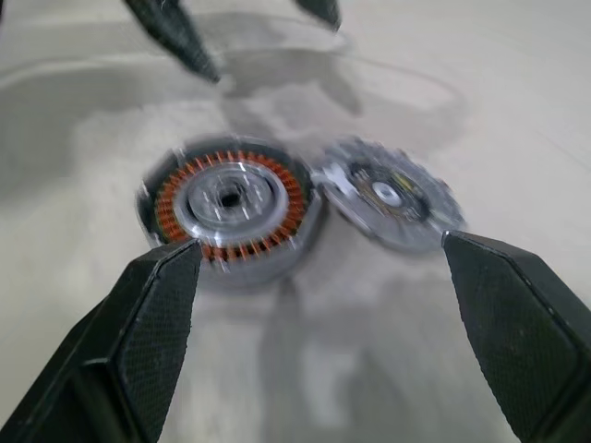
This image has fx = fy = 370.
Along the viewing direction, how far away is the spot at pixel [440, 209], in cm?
21.1 centimetres
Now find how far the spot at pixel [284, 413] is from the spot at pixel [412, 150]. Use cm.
19.1 centimetres
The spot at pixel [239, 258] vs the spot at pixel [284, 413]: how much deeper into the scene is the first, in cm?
2.4 centimetres
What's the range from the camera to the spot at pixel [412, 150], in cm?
25.8 centimetres
